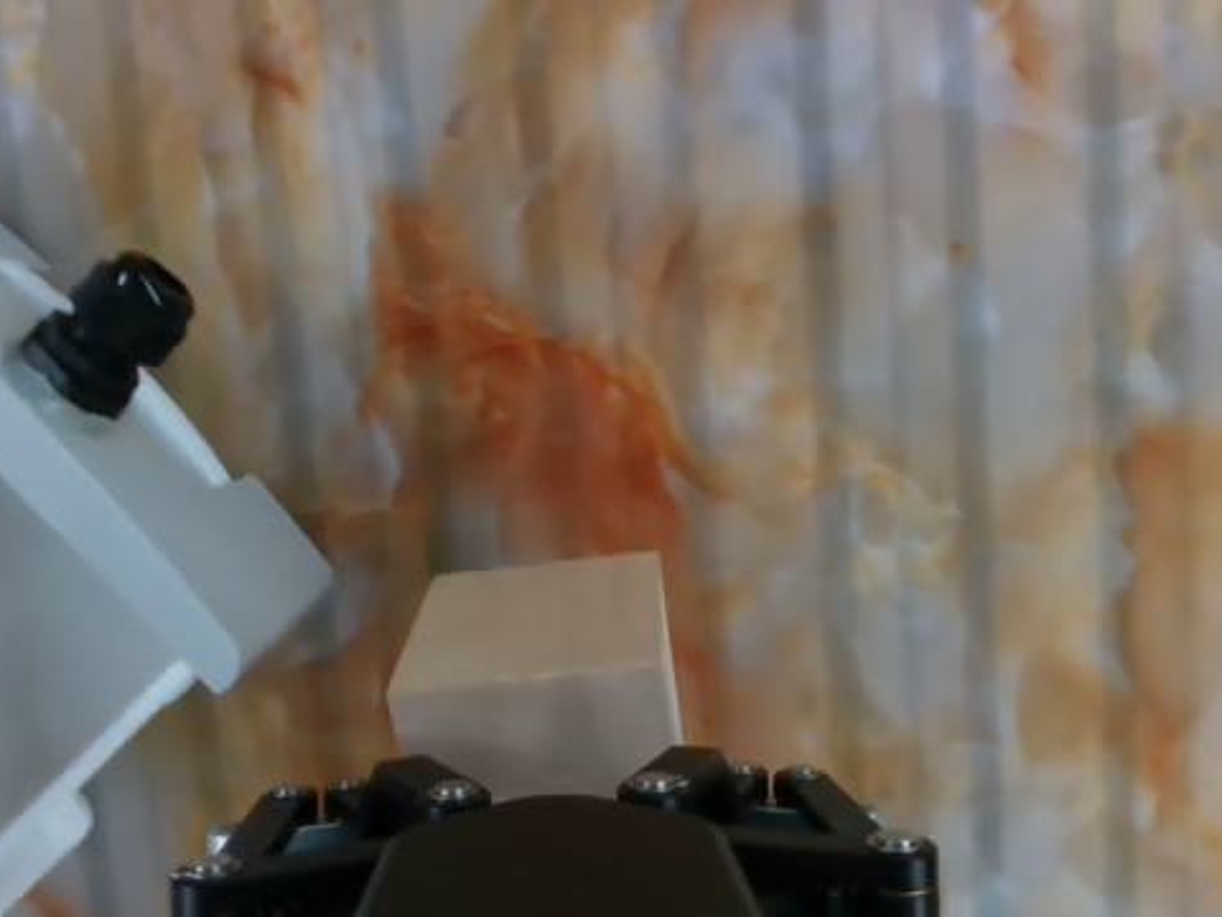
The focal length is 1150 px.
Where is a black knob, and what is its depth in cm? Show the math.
Pixel: (90, 345)
Endpoints: (57, 390), (172, 275)
Size in pixels = √((172 - 57)² + (390 - 275)²) = 163 px
True size ≈ 3.8 cm
Distance from the camera = focal length × true size / size in pixels = 1150 × 3.8 / 163 = 26.8 cm
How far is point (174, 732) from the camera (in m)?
0.367
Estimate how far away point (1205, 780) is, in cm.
34.8
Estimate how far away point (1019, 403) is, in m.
0.337
